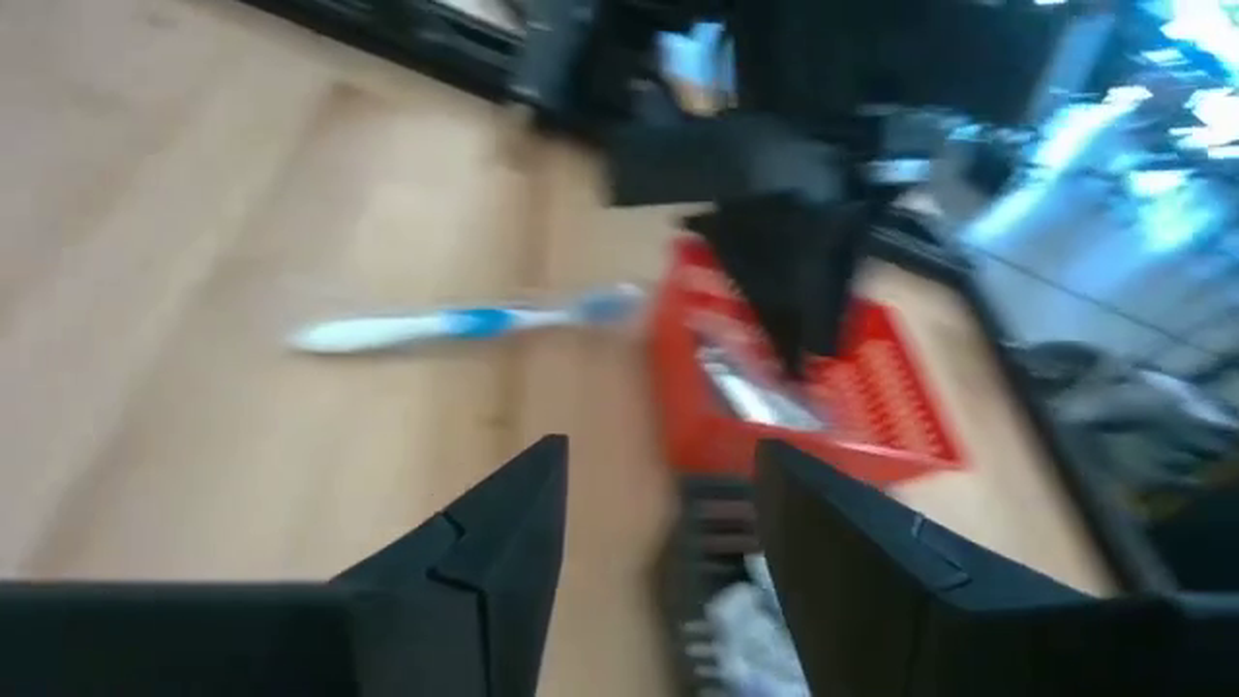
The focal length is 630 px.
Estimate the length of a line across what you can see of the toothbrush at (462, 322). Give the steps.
Real size ≈ 17.9 cm
Edge pixels: (289, 344), (639, 301)
Size in pixels = sqrt((639 - 289)^2 + (344 - 301)^2) = 353 px
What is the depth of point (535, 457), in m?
0.09
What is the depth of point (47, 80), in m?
0.28
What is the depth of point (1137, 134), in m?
3.81
